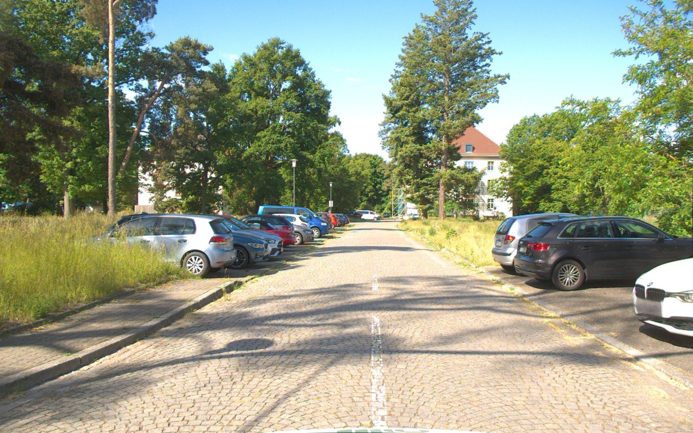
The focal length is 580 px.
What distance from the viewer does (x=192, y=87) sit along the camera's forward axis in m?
61.4

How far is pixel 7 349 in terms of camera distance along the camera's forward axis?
6.61 m

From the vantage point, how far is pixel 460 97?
73341 millimetres

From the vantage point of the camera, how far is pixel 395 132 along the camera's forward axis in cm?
7855

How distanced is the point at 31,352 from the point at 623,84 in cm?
1658

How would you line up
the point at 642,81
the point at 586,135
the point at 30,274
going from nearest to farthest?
the point at 30,274 < the point at 642,81 < the point at 586,135

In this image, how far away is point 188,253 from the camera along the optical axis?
1401cm

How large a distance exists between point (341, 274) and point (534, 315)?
6.41m

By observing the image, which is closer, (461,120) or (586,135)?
(586,135)

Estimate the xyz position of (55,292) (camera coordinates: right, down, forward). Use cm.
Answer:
(-440, 112, 865)

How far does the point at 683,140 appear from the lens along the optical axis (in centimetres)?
1742

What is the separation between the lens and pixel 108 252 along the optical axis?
36.0 feet

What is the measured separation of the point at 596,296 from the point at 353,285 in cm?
485

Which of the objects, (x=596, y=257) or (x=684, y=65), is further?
(x=684, y=65)

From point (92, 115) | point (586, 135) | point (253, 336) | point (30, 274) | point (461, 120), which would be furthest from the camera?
point (461, 120)

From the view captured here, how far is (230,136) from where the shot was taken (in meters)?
76.3

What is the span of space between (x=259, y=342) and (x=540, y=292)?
6.89 m

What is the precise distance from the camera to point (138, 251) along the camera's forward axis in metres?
12.3

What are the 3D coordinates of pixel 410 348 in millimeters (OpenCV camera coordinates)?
(662, 1475, 6656)

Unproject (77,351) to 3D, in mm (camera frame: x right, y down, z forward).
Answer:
(-3042, 1469, 6451)

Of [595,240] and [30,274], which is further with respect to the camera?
[595,240]

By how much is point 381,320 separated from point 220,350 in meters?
2.50

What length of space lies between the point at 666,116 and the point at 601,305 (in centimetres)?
893
